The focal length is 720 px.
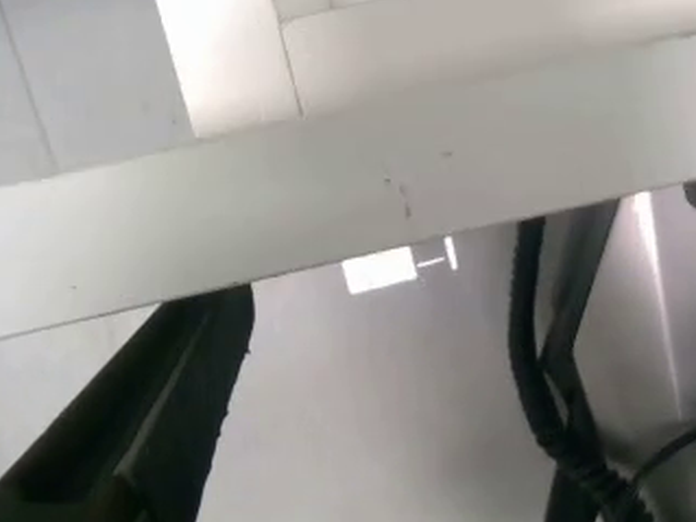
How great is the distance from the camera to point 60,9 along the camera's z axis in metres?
0.636

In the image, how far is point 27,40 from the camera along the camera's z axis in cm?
64.2

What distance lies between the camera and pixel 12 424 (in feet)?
2.326

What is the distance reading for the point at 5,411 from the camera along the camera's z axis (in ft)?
2.323

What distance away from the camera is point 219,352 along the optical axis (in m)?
0.117

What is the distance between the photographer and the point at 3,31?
63.5cm
